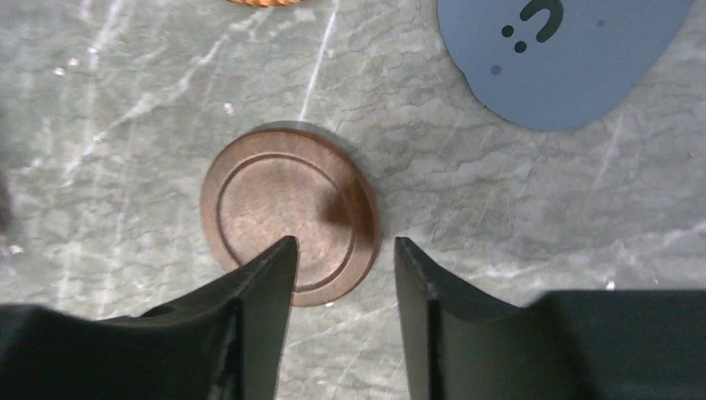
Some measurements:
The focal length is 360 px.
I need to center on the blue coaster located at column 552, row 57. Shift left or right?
right
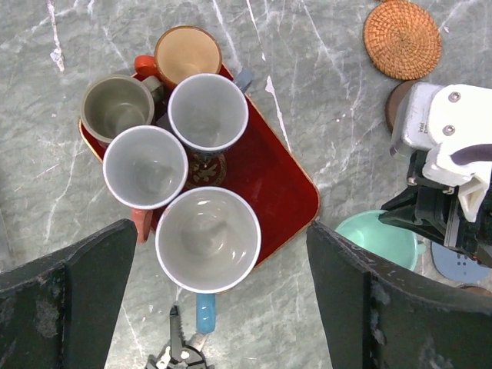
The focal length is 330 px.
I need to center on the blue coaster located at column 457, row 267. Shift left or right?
right
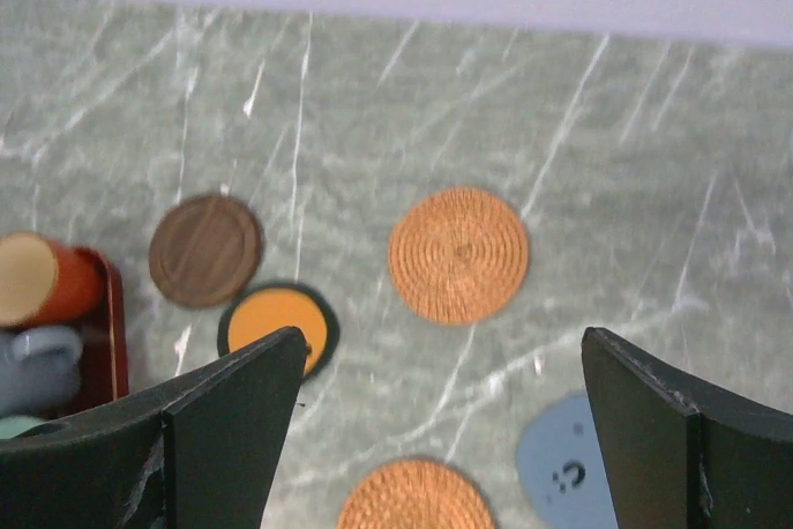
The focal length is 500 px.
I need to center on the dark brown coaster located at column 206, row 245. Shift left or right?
left
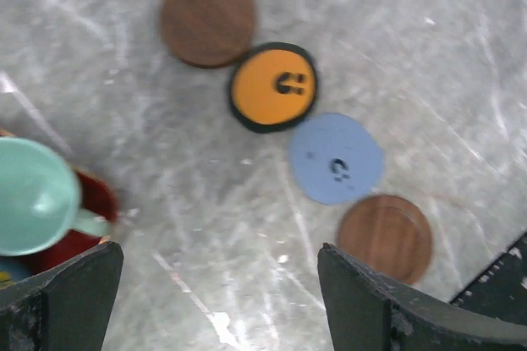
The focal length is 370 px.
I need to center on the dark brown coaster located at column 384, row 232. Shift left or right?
right
